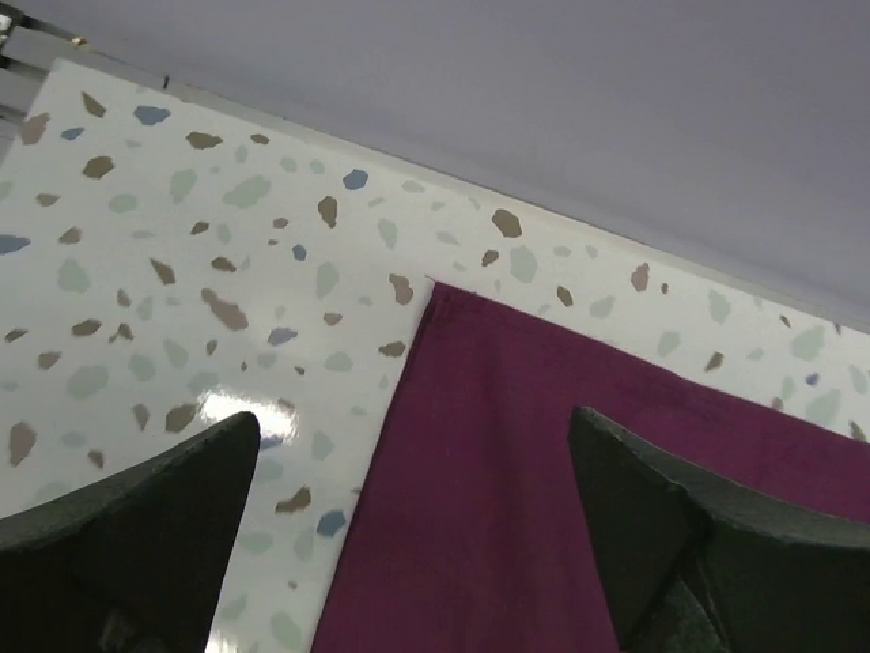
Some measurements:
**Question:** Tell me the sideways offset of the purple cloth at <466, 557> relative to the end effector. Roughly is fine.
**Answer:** From here, 0.02 meters to the right.

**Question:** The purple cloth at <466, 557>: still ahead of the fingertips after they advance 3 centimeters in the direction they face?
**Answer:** no

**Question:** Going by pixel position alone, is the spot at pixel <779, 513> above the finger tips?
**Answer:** No.

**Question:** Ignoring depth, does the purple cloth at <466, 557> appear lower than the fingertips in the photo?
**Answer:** Yes.

